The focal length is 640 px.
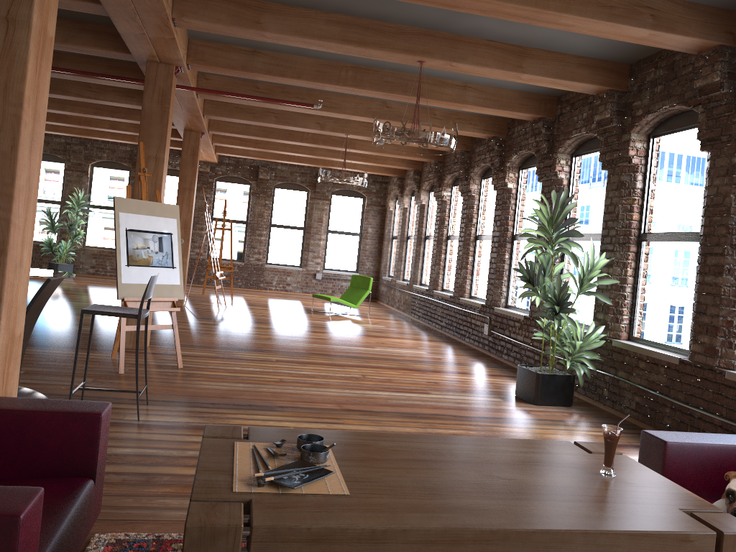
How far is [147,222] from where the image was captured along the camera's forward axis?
6080 millimetres

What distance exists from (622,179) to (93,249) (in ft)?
42.4

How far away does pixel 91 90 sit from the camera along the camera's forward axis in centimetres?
943

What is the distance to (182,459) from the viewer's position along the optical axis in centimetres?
366

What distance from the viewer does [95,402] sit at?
8.27 feet

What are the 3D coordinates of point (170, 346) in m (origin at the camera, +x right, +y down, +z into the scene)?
(-2.23, 1.13, 7.18)

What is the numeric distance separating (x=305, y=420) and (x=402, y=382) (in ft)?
6.38

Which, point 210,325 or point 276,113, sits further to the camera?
point 276,113

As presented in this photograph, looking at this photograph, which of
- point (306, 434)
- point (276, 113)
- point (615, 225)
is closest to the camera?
point (306, 434)

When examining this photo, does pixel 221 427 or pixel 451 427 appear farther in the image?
pixel 451 427

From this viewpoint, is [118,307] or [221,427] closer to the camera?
[221,427]

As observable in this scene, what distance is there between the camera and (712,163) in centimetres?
508

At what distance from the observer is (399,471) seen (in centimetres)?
220

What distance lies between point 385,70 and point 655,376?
4277mm

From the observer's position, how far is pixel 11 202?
8.25ft

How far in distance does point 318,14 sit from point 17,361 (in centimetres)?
404

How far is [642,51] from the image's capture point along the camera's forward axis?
5.88 metres

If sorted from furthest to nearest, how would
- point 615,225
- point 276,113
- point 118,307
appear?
point 276,113 > point 615,225 > point 118,307

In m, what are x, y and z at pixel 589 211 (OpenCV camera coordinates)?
(2.50, -0.39, 7.20)

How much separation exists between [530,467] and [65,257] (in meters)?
15.1

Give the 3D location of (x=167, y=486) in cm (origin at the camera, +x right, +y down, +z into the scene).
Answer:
(-102, 123, 325)

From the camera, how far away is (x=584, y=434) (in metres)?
5.15

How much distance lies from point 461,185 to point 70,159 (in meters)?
9.73
